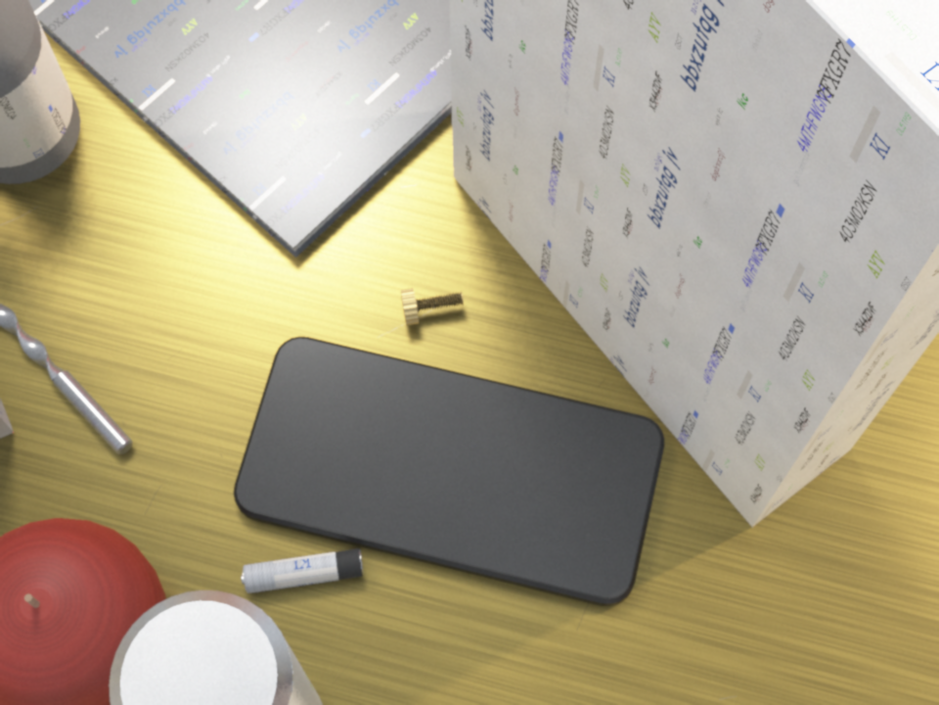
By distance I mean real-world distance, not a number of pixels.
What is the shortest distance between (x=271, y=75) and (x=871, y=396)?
290 mm

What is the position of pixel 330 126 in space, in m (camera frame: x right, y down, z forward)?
(-0.058, -0.093, 0.663)

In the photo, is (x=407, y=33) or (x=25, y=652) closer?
(x=25, y=652)

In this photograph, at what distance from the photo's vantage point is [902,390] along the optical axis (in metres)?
0.633

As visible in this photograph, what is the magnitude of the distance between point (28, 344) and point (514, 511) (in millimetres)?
203

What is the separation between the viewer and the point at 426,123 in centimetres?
66.4

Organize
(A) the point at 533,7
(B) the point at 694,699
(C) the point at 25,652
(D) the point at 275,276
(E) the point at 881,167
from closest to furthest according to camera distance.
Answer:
(E) the point at 881,167
(A) the point at 533,7
(C) the point at 25,652
(B) the point at 694,699
(D) the point at 275,276

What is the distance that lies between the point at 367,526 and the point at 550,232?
0.130 metres

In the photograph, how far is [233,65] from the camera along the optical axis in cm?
67.3

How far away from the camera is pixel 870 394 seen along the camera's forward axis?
51.8cm

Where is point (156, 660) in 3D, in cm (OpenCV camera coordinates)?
(-9.0, 8.9, 46.3)

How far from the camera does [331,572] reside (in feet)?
1.963

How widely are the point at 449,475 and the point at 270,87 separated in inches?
7.22

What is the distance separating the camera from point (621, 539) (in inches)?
23.78

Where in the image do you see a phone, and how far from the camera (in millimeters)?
(452, 470), 613 millimeters

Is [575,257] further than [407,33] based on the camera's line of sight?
No

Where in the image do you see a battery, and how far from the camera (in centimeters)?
[302, 571], 59.8 centimeters

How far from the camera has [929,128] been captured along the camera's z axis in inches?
13.50

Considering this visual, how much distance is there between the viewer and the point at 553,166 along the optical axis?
556 millimetres
